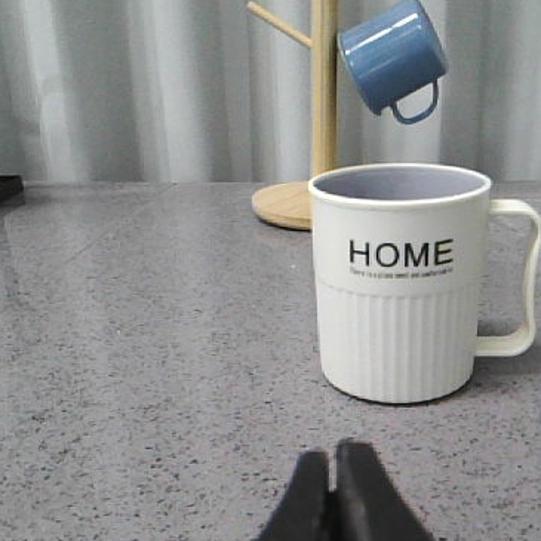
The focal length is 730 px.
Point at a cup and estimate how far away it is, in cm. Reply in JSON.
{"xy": [400, 228], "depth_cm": 30.0}
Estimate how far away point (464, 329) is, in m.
0.33
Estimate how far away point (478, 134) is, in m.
0.78
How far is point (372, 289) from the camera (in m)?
0.31
